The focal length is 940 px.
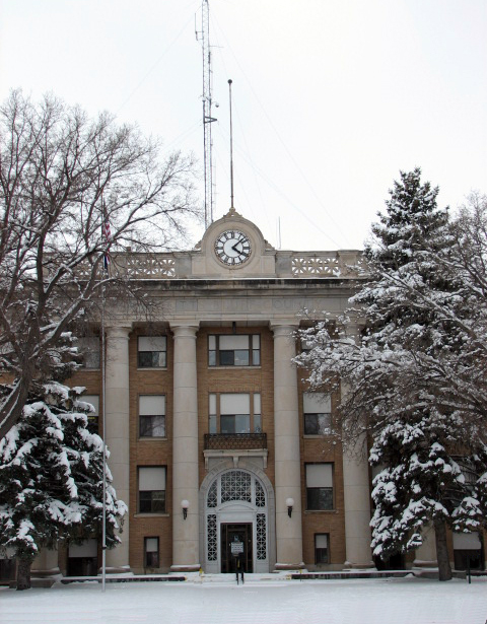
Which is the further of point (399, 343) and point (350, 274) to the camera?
point (350, 274)

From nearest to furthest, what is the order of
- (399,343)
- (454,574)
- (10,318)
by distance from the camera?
(10,318) < (399,343) < (454,574)

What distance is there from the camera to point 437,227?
33.4 m

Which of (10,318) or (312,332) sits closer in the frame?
(10,318)

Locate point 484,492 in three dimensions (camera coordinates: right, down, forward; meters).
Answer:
(8.26, 6.19, 32.31)

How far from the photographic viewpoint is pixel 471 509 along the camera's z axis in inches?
1252

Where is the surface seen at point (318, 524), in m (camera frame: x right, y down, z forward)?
(3.18, 9.04, 40.19)

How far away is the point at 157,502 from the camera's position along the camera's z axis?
40.4 m

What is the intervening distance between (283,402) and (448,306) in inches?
483

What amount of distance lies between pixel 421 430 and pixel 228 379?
37.8 feet

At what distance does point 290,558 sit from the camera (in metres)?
38.4

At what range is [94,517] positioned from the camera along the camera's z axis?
109ft

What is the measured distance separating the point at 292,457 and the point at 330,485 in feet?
8.21

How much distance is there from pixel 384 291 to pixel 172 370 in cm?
1379

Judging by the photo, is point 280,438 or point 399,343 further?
point 280,438

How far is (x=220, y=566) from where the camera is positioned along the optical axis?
39719 mm

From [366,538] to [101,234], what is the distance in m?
19.1

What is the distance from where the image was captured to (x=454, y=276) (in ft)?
87.9

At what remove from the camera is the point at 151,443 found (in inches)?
1612

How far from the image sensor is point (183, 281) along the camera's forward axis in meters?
40.7

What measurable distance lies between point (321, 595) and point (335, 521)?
39.5ft

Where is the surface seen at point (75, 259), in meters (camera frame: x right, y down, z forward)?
(-4.41, -1.39, 24.77)

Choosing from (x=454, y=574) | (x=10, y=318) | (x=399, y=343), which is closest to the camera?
(x=10, y=318)
